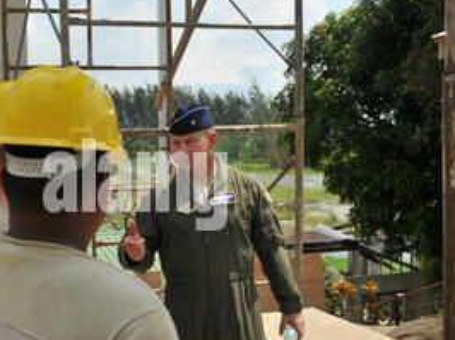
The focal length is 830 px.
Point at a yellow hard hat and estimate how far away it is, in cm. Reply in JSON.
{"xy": [57, 111], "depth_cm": 176.6}
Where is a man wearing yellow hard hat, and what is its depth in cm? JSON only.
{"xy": [60, 238], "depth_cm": 171.4}
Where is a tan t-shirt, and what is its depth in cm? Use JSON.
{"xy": [77, 313], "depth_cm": 160.0}
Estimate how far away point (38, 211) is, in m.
1.718
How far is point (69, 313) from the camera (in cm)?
160.3
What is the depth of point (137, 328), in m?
1.583
